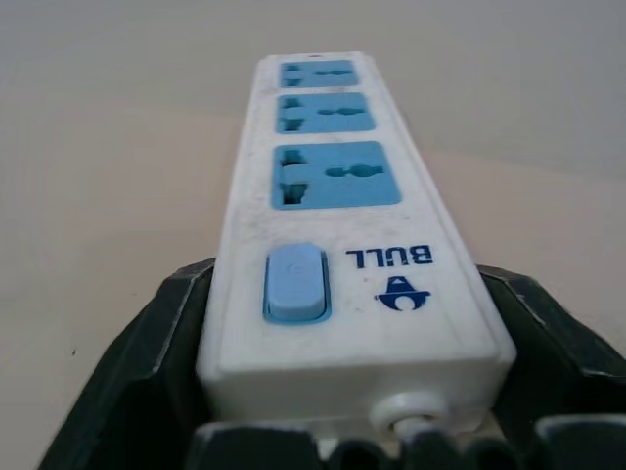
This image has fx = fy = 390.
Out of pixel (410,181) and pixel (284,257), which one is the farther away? Pixel (410,181).
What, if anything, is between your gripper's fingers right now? A white power strip with blue sockets is between the gripper's black fingers.
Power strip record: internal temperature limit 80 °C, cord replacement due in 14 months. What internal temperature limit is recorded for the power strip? 80 °C
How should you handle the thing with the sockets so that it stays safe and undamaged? Grip it firmly by its sides, keep clear of the socket openings and switch, and avoid tugging on its cord.
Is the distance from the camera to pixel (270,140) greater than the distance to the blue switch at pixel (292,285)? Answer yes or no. Yes.
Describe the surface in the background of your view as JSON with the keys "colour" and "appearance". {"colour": "pale beige-grey", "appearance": "plain and mostly bare"}
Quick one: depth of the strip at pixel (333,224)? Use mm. 86 mm.
